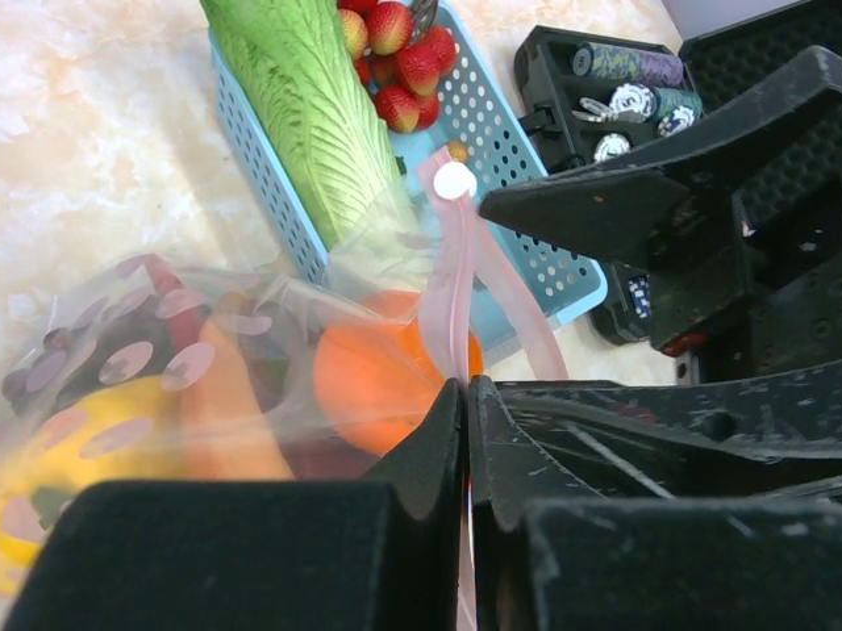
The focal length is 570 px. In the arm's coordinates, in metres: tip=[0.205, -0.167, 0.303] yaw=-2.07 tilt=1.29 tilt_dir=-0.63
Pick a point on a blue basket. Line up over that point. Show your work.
Blue basket: at (563, 276)
Going straight down, the gripper lands at: (289, 486)
Offset right in the image ≈ 0.192 m
Offset up in the image ≈ 0.173 m
Image right, in the arm's axes = (cos(yaw), sin(yaw)) = (cos(-2.07), sin(-2.07)) = (-0.479, -0.878)
Image up, in the arm's axes = (-sin(yaw), cos(yaw)) = (0.878, -0.479)
Move = offset right * image right + offset up * image up = 0.192 * (-0.479, -0.878) + 0.173 * (0.878, -0.479) = (0.060, -0.251) m
Goal = tip + move = (0.205, -0.167) + (0.060, -0.251) = (0.265, -0.418) m
Length of the move = sqrt(0.060^2 + (-0.251)^2) = 0.258 m
Lined up before moving (within 0.02 m)? 0.258 >= 0.02, so no
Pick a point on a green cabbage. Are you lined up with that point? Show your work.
Green cabbage: at (280, 36)
Going straight down, the gripper lands at: (289, 486)
Offset right in the image ≈ -0.058 m
Offset up in the image ≈ 0.251 m
Image right, in the arm's axes = (cos(yaw), sin(yaw)) = (cos(-2.07), sin(-2.07)) = (-0.479, -0.878)
Image up, in the arm's axes = (-sin(yaw), cos(yaw)) = (0.878, -0.479)
Move = offset right * image right + offset up * image up = -0.058 * (-0.479, -0.878) + 0.251 * (0.878, -0.479) = (0.248, -0.069) m
Goal = tip + move = (0.205, -0.167) + (0.248, -0.069) = (0.453, -0.236) m
Length of the move = sqrt(0.248^2 + (-0.069)^2) = 0.257 m
Lined up (within 0.02 m)? 0.257 >= 0.02, so no
